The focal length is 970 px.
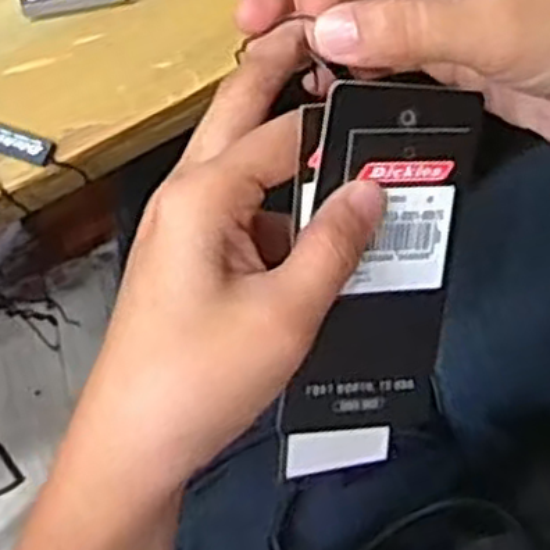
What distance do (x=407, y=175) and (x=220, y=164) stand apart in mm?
59

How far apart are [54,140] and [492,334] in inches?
10.81

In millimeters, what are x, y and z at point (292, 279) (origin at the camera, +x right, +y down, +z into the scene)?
(5, 1, 252)

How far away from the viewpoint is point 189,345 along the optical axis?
0.799 feet

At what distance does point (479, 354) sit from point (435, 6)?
0.314m

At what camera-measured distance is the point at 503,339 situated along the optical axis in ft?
1.724

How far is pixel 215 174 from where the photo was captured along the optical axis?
25.1 centimetres

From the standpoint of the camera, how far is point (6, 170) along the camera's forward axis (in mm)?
352

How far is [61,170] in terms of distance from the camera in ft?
1.165

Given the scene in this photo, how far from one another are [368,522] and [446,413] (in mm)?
100

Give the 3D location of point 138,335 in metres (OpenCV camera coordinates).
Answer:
(-0.034, 0.015, 0.248)

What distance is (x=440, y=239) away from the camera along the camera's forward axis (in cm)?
29.1

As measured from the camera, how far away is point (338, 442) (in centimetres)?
31.2

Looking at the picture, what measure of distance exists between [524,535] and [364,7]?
24.7cm

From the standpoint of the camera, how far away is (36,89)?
1.179 feet

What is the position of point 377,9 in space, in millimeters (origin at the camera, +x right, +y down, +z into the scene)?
(27, -69, 248)

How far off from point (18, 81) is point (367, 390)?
6.81 inches

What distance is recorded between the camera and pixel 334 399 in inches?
11.91
